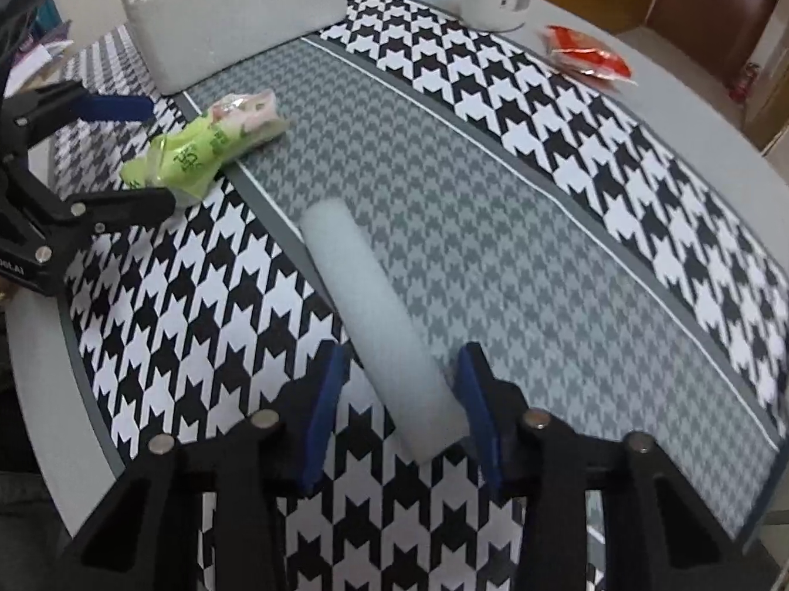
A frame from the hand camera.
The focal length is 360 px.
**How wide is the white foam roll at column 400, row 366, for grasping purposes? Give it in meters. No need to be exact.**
0.02 meters wide.

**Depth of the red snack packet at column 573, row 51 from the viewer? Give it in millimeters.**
Around 215 millimeters.

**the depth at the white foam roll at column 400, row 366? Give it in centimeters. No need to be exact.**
That's 12 centimeters.

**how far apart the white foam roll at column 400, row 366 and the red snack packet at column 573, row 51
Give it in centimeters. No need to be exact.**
About 25 centimeters.

